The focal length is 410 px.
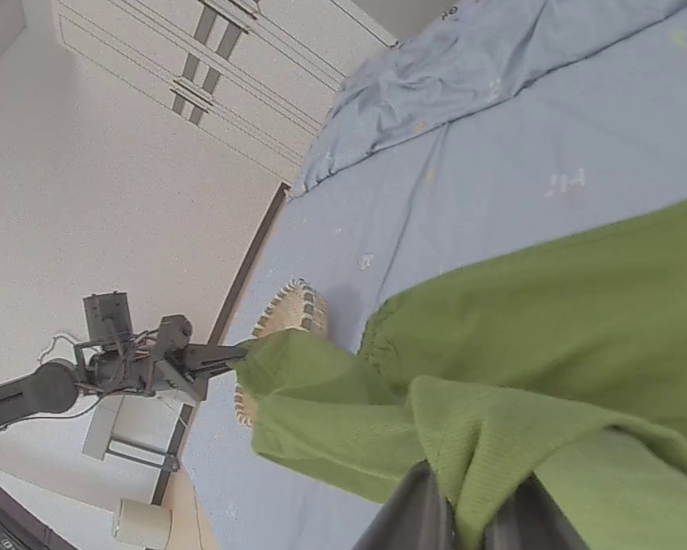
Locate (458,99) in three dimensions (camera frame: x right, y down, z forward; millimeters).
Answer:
(196, -316, 680)

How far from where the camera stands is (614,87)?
15.30 inches

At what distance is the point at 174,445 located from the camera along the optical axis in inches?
142.06

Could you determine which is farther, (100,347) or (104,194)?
(104,194)

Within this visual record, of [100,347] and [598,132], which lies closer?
[598,132]

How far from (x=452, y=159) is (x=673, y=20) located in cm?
38.7

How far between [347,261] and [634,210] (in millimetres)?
567

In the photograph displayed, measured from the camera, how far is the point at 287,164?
2488 millimetres

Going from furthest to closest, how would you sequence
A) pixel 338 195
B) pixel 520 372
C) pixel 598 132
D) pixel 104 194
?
pixel 104 194 → pixel 338 195 → pixel 598 132 → pixel 520 372

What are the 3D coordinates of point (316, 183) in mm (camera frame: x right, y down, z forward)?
(-91, -284, 1302)

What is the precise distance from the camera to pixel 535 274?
0.36 m

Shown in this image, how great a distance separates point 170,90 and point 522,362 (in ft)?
8.01

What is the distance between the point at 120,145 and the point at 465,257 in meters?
3.29

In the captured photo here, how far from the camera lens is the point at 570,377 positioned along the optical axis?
275 millimetres

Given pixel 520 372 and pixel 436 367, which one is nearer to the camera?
pixel 520 372

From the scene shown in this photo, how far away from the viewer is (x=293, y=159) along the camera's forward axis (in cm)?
239.5

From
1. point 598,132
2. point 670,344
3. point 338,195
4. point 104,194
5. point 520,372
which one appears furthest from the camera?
point 104,194

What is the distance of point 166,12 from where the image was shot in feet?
5.17

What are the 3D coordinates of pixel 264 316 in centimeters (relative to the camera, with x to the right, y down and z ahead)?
(-16.4, 8.4, 87.1)

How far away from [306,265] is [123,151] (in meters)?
2.75

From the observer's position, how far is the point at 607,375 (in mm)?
252

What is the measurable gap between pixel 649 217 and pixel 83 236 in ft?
11.62

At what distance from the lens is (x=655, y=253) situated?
10.40 inches
